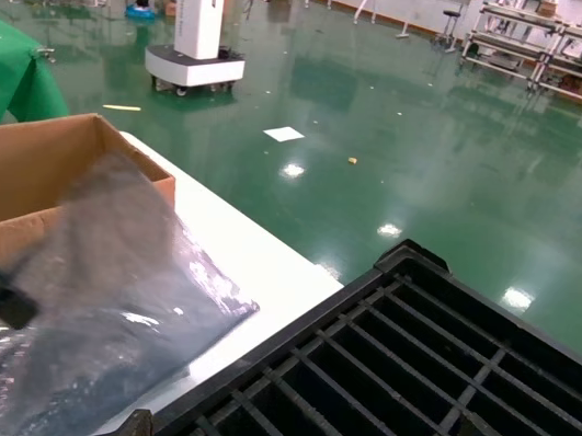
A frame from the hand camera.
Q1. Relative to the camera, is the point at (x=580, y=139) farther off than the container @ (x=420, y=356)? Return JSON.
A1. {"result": true}

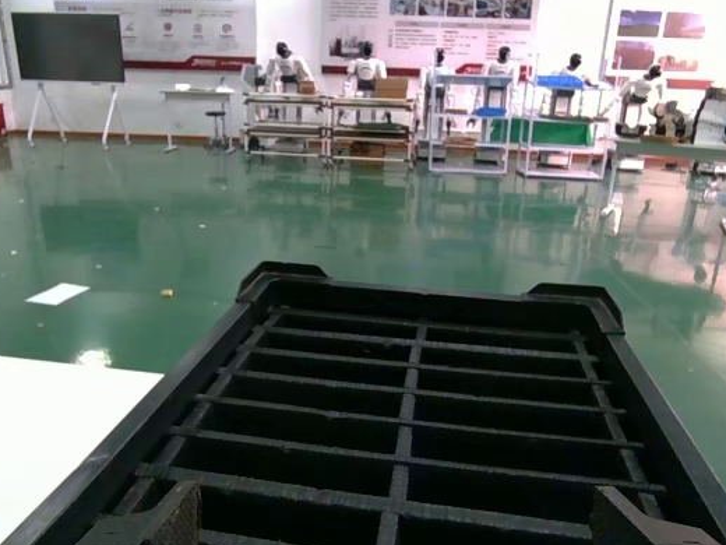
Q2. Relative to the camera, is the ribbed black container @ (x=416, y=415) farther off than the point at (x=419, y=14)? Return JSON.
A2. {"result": false}

